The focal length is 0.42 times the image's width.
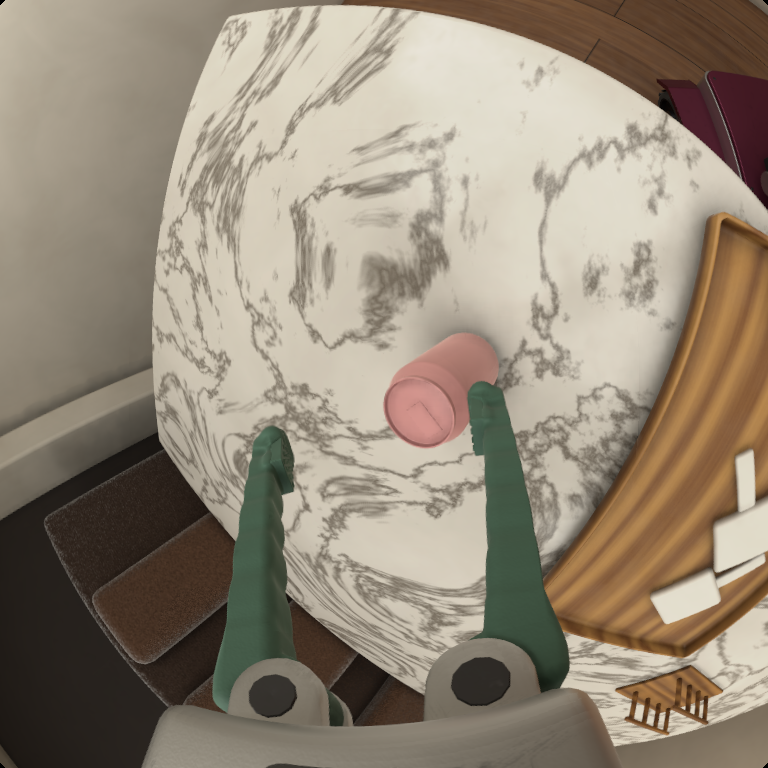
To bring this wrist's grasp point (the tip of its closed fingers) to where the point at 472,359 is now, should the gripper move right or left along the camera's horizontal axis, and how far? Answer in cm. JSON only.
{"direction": "right", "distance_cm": 6.9}

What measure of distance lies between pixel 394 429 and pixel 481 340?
11.4 centimetres

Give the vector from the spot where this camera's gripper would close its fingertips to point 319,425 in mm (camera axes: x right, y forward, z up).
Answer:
(-88, 281, -37)

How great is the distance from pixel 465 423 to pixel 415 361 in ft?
0.175

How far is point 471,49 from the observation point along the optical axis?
7.03 inches

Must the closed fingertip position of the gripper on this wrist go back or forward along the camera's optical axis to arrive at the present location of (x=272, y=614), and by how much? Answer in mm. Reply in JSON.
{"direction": "back", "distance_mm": 114}

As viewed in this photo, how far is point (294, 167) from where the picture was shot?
1.059 ft

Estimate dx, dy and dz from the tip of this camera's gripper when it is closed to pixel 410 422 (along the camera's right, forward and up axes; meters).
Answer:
(0.021, 0.047, -0.004)

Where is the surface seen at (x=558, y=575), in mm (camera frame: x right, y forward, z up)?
(206, 299, -226)

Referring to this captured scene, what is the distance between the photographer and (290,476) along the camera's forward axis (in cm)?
13.9

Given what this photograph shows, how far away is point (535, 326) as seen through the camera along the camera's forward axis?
26.0cm

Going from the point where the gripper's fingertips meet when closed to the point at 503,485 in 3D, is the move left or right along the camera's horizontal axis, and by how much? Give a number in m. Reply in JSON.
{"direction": "right", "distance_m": 0.038}

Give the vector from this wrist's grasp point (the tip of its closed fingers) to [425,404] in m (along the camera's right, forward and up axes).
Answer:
(0.030, 0.035, 0.009)

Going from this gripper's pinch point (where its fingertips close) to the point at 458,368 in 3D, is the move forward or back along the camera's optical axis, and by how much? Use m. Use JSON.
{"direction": "forward", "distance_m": 0.042}

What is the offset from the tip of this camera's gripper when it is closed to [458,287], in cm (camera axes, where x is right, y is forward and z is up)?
(7.2, 11.2, 11.0)

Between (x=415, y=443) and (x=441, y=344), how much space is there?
0.083 meters

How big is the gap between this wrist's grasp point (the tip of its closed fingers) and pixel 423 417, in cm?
4.8

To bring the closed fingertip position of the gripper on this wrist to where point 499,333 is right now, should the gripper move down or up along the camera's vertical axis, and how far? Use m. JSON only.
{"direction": "up", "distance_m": 0.068}

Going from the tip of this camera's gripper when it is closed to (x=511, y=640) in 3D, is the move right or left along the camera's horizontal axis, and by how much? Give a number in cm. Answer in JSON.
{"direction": "right", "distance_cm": 2.6}

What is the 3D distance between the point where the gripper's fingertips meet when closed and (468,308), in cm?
16.7
